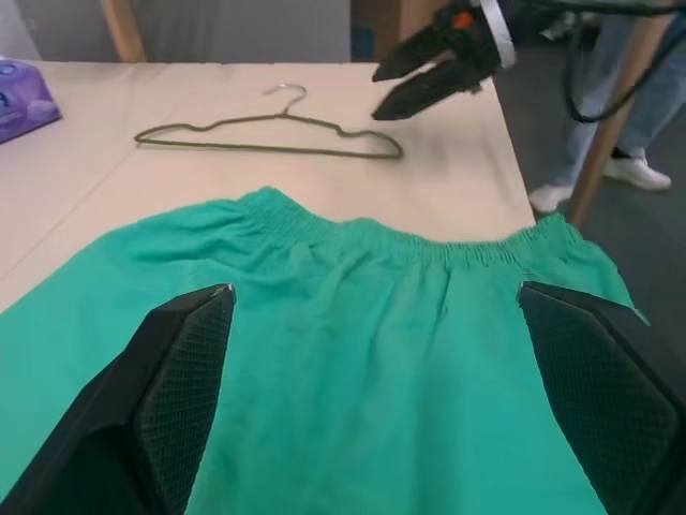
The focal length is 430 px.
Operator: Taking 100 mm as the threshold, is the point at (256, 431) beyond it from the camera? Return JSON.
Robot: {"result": true}
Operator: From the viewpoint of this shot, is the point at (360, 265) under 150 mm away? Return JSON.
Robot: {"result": false}
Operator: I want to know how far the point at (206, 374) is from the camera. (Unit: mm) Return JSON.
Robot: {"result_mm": 85}
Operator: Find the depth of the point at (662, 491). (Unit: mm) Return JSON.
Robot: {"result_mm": 61}
